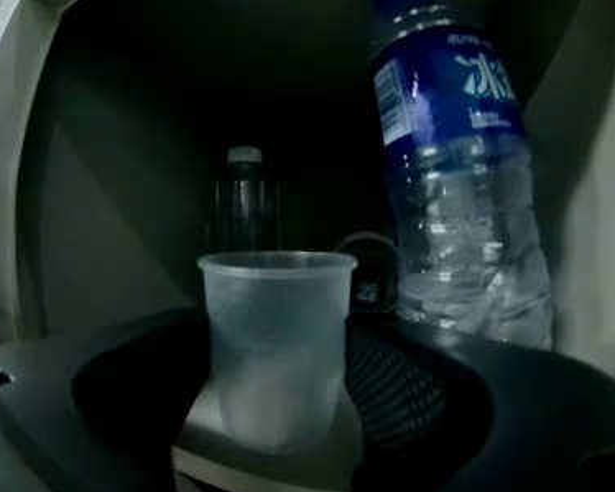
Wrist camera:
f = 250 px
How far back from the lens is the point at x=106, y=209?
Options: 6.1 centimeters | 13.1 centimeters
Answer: 13.1 centimeters
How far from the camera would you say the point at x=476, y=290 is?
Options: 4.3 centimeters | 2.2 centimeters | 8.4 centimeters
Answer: 8.4 centimeters
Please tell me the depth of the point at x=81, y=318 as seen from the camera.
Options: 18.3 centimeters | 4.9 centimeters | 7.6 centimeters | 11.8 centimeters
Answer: 11.8 centimeters
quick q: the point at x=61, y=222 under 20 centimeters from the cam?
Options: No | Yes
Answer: Yes
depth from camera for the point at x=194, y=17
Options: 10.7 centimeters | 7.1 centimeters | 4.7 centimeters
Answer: 10.7 centimeters
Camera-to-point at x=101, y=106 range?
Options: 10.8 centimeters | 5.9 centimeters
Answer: 10.8 centimeters
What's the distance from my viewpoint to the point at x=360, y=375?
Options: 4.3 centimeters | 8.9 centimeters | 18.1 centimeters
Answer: 8.9 centimeters
